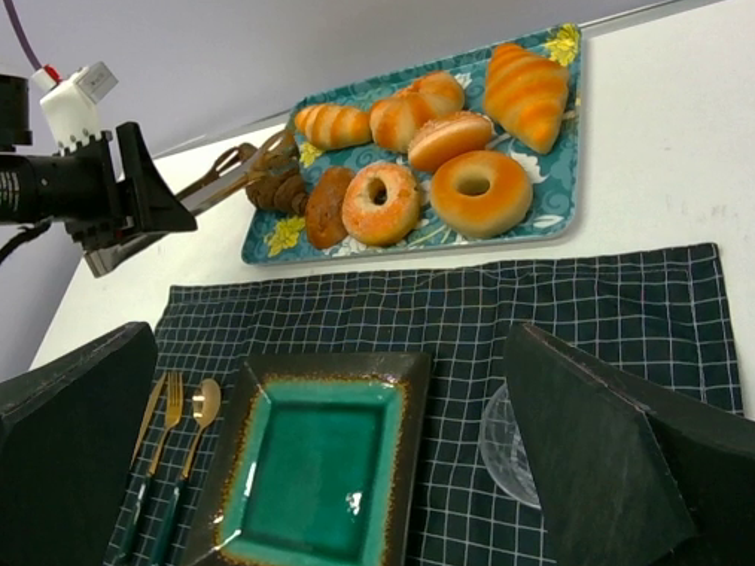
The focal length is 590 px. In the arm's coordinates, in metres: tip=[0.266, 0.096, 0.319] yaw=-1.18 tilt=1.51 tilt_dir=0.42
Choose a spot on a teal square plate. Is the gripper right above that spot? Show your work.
Teal square plate: at (298, 526)
Spot straight below the gripper: (594, 547)
Error right in the image: about -0.222 m
Error up in the image: about 0.037 m
Image right, in the arm's axes = (cos(yaw), sin(yaw)) = (cos(-1.18), sin(-1.18)) = (0.381, -0.925)
Image up, in the arm's axes = (-sin(yaw), cos(yaw)) = (0.925, 0.381)
Move = error right * image right + error up * image up = -0.222 * (0.381, -0.925) + 0.037 * (0.925, 0.381) = (-0.050, 0.219) m
Target = tip + move = (0.266, 0.096) + (-0.050, 0.219) = (0.216, 0.315) m
Distance to move = sqrt((-0.050)^2 + 0.219^2) = 0.225 m
Lined up (within 0.02 m)? 0.225 >= 0.02, so no
